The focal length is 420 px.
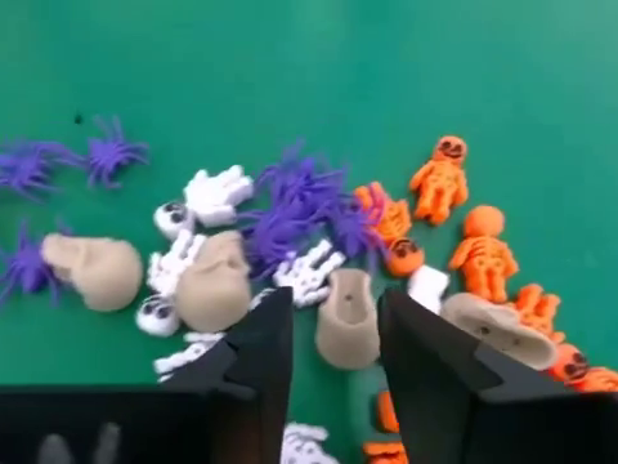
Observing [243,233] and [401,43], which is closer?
[243,233]

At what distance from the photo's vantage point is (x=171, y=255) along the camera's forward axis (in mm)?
137

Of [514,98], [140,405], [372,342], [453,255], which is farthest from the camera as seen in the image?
[514,98]

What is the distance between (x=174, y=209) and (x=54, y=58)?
0.317 feet

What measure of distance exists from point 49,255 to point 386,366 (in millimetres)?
105

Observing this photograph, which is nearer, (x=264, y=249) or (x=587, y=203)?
(x=264, y=249)

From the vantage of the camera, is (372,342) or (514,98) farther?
(514,98)

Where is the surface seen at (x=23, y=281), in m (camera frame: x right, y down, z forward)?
(-0.093, 0.016, 0.133)

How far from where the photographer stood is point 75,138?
0.531 ft

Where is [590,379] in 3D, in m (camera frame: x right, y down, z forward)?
(0.091, 0.048, 0.137)

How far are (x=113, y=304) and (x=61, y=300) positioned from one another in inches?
0.84

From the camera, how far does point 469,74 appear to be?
0.646 ft

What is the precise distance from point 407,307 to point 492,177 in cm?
10.5

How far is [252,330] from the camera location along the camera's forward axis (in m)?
0.08

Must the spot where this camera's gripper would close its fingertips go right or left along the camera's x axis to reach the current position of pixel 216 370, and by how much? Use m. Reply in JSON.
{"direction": "left", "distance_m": 0.021}

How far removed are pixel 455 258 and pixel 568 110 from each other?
0.337ft

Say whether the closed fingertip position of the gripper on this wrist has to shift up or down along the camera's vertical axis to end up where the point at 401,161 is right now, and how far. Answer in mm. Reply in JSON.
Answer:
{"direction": "up", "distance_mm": 47}

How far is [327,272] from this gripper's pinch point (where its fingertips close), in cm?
3.1

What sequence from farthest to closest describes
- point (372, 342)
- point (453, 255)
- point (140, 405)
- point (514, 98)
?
point (514, 98)
point (453, 255)
point (372, 342)
point (140, 405)

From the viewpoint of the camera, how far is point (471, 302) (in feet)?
0.44

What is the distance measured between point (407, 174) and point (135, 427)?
15.1 cm

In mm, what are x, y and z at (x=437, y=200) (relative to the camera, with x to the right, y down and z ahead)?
(49, -12, 162)

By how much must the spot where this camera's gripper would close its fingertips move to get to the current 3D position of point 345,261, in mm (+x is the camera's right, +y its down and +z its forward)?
(5, -8, 38)

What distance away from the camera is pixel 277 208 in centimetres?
15.1

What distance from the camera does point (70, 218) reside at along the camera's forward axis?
0.15 metres

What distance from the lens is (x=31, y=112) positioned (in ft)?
0.54

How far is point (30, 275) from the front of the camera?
133 millimetres
